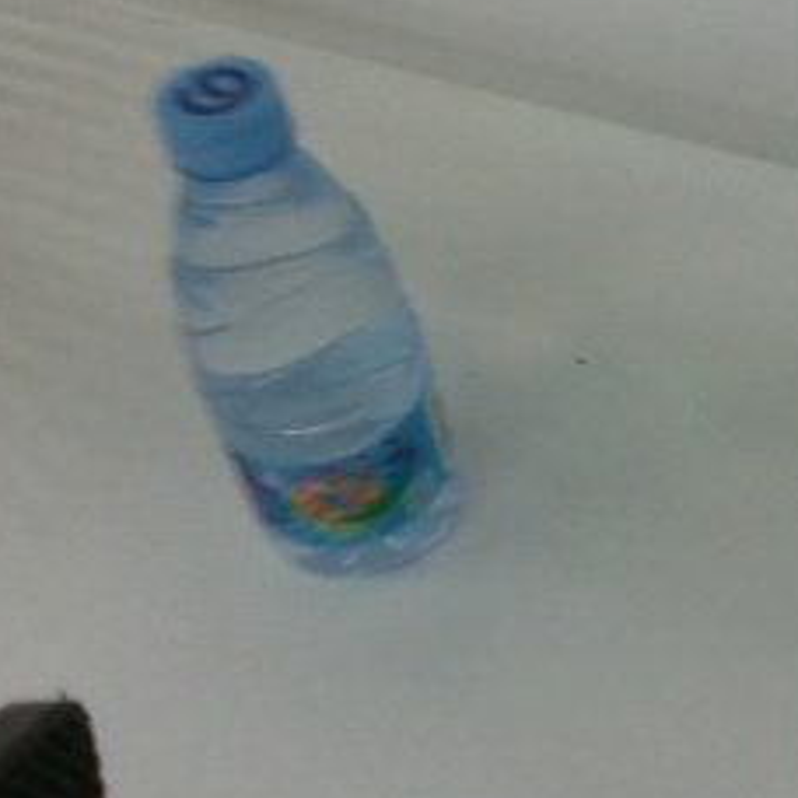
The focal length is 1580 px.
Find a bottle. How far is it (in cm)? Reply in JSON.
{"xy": [302, 337], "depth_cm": 43.5}
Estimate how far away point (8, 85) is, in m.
0.720
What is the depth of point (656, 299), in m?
0.589
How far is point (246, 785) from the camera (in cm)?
45.1
